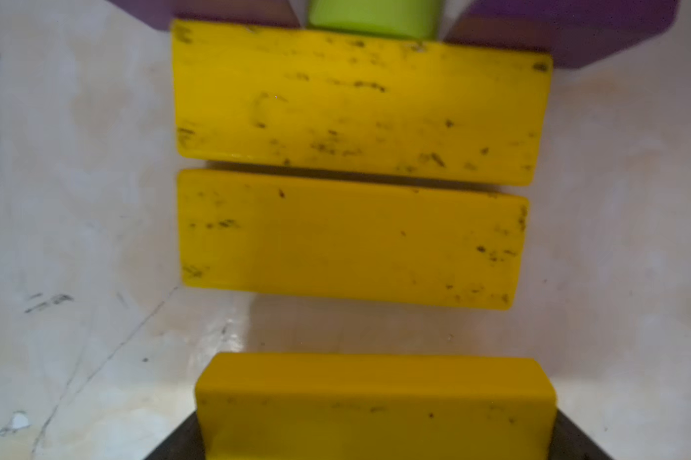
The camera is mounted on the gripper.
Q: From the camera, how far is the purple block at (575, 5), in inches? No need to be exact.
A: 3 in, roughly.
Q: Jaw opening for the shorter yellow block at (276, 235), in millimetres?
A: That'd be about 30 mm.
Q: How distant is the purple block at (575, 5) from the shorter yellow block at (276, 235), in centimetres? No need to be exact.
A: 8 cm
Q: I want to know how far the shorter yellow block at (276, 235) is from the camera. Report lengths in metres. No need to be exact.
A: The camera is 0.09 m from the shorter yellow block at (276, 235).
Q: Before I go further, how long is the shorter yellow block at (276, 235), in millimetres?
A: About 91 mm, I think.
